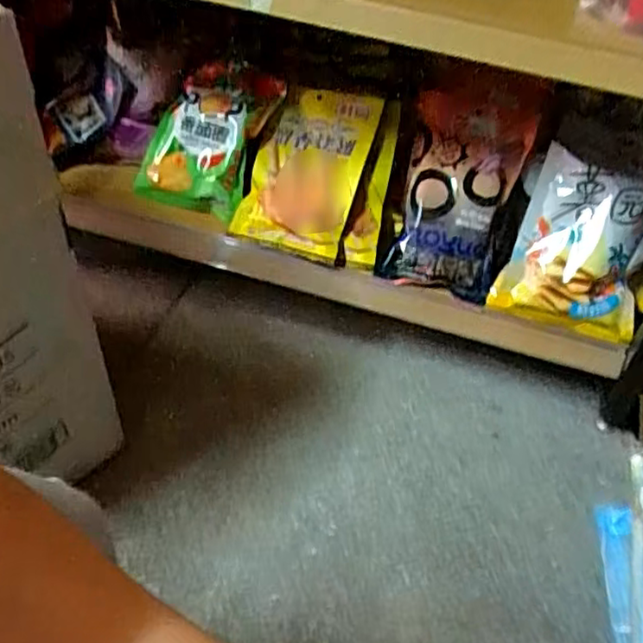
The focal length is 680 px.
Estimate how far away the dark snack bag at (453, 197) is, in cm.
84.6
